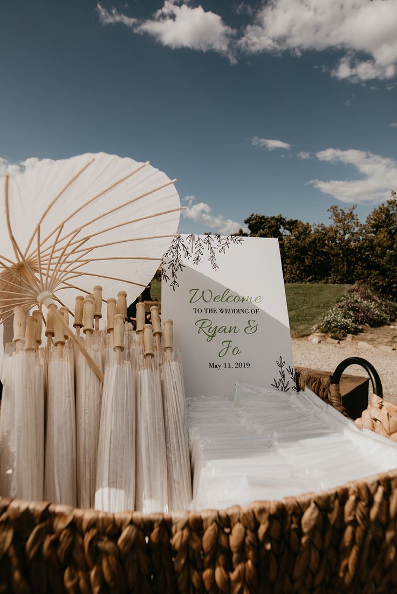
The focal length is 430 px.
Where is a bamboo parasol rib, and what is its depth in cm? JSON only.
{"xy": [121, 224], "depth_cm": 106.7}
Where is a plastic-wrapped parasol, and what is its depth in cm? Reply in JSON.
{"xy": [116, 431], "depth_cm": 77.6}
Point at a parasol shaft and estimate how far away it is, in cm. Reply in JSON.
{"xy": [76, 342], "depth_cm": 84.2}
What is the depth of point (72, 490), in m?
0.778
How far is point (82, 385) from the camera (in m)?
0.842
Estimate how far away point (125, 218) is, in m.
1.101
